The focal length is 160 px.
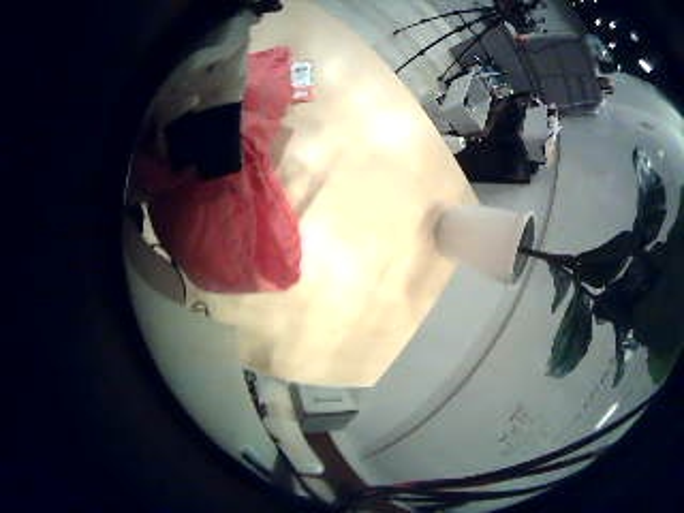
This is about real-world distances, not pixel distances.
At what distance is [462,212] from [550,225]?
2.621ft

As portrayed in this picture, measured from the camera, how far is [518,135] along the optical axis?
0.751 meters

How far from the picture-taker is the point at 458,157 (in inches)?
46.14

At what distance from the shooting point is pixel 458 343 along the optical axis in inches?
28.41

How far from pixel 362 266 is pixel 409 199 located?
177 millimetres

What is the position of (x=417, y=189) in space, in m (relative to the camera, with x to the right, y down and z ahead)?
(0.018, -0.085, 0.367)

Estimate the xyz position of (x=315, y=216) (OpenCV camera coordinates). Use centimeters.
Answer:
(-16.3, -1.5, 25.0)

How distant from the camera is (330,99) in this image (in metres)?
0.217

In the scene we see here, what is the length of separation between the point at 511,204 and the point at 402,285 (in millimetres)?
1010

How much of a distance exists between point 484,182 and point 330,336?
1.419 m

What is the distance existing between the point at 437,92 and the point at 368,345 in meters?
1.886

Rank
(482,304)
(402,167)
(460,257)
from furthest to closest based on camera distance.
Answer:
(482,304), (460,257), (402,167)

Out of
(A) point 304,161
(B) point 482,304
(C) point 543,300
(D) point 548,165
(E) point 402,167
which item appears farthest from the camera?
(D) point 548,165

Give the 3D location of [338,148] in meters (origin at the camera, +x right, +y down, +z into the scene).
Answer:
(-0.125, -0.135, 0.250)

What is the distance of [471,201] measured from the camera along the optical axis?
1.653ft

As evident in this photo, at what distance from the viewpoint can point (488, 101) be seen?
3.390 feet

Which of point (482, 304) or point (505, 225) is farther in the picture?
point (482, 304)

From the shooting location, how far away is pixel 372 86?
0.253m

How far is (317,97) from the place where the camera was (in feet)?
0.668

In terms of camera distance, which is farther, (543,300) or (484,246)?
(543,300)

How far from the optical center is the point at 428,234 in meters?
0.413

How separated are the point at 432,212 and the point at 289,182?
32.0cm
